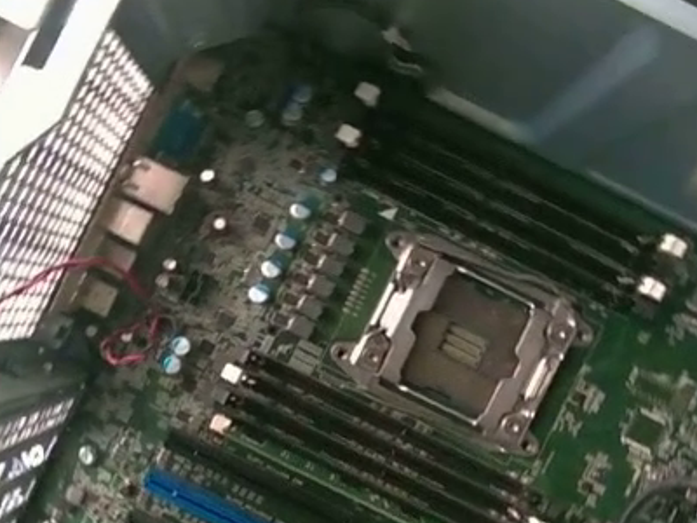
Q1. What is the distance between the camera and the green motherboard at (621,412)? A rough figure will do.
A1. about 0.32 m

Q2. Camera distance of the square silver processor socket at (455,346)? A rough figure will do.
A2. about 0.32 m

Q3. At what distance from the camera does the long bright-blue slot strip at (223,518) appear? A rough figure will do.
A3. about 0.30 m

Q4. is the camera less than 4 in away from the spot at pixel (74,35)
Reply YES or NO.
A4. NO

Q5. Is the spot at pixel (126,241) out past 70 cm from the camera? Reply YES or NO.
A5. NO

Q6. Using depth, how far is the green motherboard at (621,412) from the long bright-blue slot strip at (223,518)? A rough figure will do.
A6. about 0.19 m

